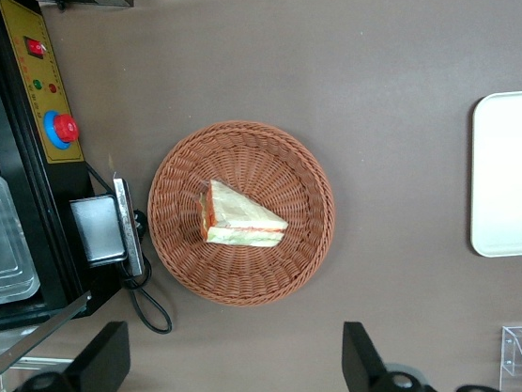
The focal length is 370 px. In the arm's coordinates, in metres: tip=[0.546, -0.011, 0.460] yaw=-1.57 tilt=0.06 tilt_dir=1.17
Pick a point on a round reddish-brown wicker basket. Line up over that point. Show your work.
Round reddish-brown wicker basket: pixel (254, 158)
Spot straight below the gripper: (272, 204)
Error right in the picture ≈ -0.027 m
Error up in the picture ≈ 0.076 m
Picture right, in the arm's axes = (cos(yaw), sin(yaw)) = (cos(-1.57), sin(-1.57)) = (0.001, -1.000)
Picture up, in the arm's axes = (-sin(yaw), cos(yaw)) = (1.000, 0.001)
Move = error right × picture right + error up × picture up = -0.027 × (0.001, -1.000) + 0.076 × (1.000, 0.001) = (0.076, 0.027) m
New position = tip + move = (0.546, -0.011) + (0.076, 0.027) = (0.622, 0.016) m
Distance to move = √(0.076² + 0.027²) = 0.081 m
Already lined up (within 0.02 m)? 0.081 ≥ 0.02, so no
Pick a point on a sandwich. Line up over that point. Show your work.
Sandwich: pixel (233, 220)
Spot straight below the gripper: (272, 204)
Error right in the picture ≈ -0.051 m
Error up in the picture ≈ -0.009 m
Picture right, in the arm's axes = (cos(yaw), sin(yaw)) = (cos(-1.57), sin(-1.57)) = (0.001, -1.000)
Picture up, in the arm's axes = (-sin(yaw), cos(yaw)) = (1.000, 0.001)
Move = error right × picture right + error up × picture up = -0.051 × (0.001, -1.000) + (-0.009) × (1.000, 0.001) = (-0.009, 0.051) m
New position = tip + move = (0.546, -0.011) + (-0.009, 0.051) = (0.537, 0.040) m
Distance to move = √((-0.009)² + 0.051²) = 0.052 m
Already lined up (within 0.02 m)? 0.052 ≥ 0.02, so no
